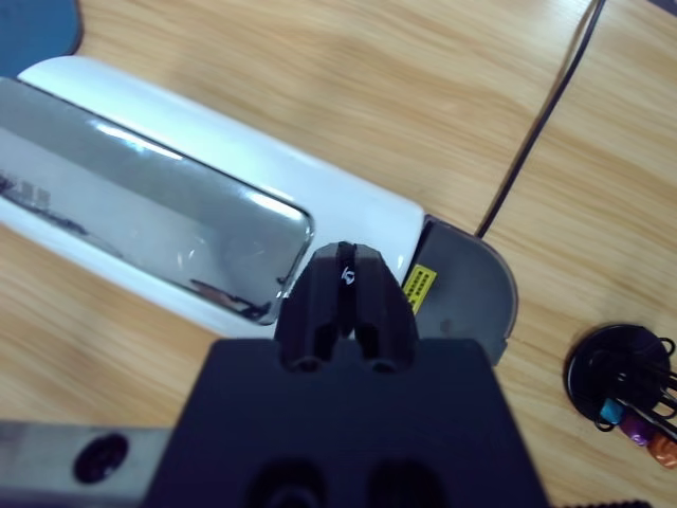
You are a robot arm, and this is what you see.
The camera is 338 mm above the table.
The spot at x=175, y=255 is 219 mm above the table.
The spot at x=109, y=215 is 219 mm above the table.
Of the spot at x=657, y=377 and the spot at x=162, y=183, the spot at x=162, y=183 is higher.
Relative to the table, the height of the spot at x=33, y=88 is 215 mm.
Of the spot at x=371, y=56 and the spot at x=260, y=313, the spot at x=260, y=313 is higher.
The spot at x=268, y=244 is 219 mm above the table.
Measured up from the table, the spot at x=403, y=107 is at 0 mm.
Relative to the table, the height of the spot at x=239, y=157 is 207 mm.
